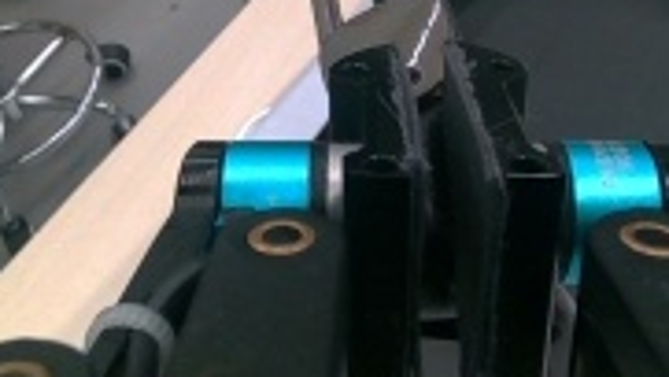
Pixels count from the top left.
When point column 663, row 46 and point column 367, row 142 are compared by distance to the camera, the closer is point column 367, row 142.
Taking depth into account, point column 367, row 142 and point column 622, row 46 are 32.4 cm apart.
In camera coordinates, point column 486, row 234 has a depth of 8.5 cm.
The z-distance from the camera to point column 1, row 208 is 120.5 cm.
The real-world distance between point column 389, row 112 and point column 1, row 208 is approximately 121.6 cm.
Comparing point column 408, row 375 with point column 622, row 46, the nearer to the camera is point column 408, row 375.
